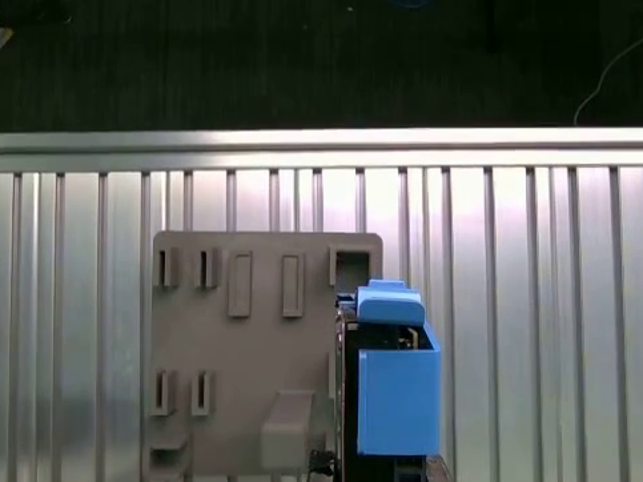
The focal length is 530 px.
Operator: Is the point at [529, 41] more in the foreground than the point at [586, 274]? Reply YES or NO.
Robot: NO.
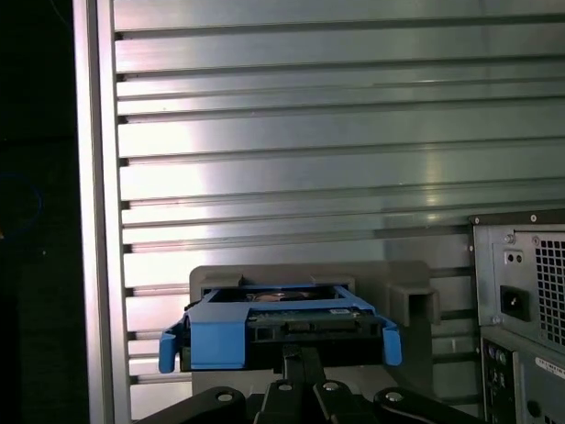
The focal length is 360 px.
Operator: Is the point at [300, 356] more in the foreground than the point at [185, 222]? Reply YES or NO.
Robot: YES.
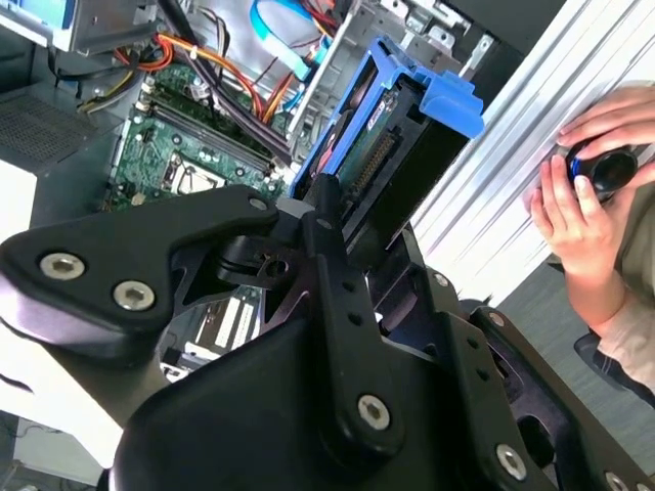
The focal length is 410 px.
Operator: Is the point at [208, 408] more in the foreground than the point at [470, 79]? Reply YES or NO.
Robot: YES.
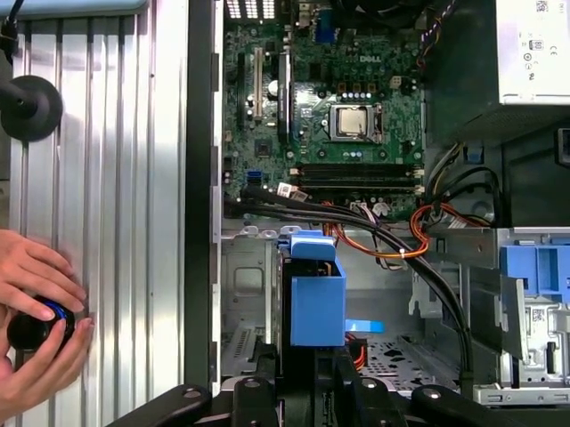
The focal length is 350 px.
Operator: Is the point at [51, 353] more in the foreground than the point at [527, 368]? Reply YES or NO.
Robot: NO.
